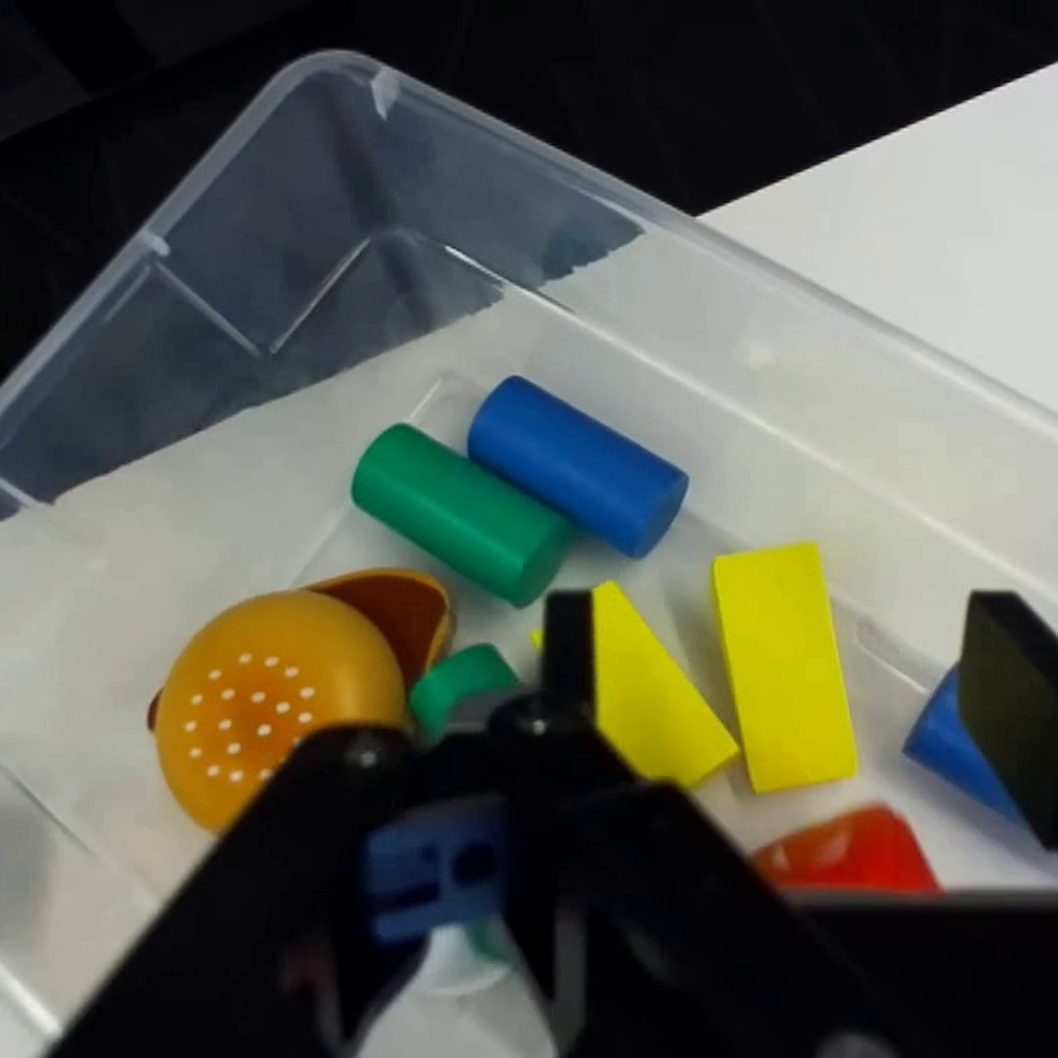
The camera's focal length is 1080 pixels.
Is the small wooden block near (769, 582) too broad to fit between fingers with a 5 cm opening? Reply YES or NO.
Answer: NO
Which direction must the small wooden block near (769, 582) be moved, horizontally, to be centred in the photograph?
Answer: Left
